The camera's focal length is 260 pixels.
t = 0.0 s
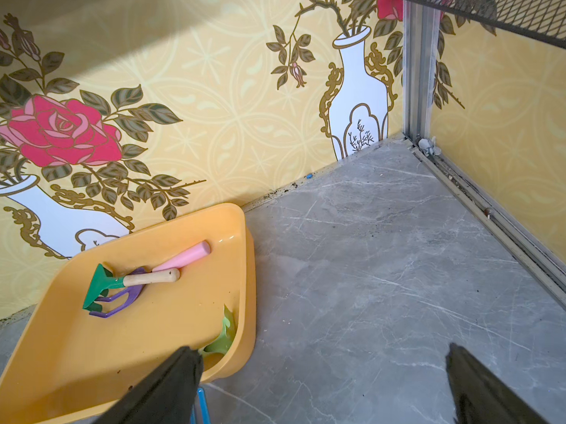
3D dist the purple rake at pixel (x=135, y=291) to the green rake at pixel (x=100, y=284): 0.054 m
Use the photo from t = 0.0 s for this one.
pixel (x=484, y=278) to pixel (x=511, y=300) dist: 0.036 m
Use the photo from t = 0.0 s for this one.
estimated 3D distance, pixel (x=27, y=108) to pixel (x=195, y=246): 0.285 m
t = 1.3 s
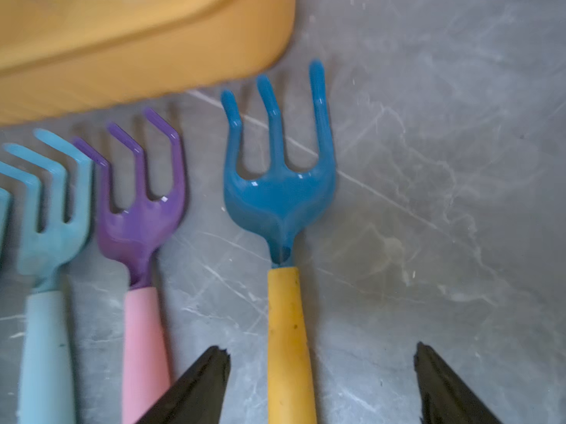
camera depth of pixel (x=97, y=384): 0.196 m
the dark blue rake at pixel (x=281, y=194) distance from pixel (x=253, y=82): 0.088 m
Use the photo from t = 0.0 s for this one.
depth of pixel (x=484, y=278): 0.315 m
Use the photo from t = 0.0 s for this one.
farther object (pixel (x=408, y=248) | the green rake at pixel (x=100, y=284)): the green rake at pixel (x=100, y=284)
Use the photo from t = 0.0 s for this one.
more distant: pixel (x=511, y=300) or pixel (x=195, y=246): pixel (x=195, y=246)
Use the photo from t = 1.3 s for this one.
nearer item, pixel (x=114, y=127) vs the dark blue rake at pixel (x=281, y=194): the dark blue rake at pixel (x=281, y=194)
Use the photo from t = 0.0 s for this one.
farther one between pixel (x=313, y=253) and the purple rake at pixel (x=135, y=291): the purple rake at pixel (x=135, y=291)
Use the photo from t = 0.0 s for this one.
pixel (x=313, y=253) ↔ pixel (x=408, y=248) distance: 0.150 m
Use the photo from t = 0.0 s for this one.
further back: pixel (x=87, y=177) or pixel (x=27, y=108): pixel (x=87, y=177)
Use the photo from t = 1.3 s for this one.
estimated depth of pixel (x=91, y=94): 0.204 m
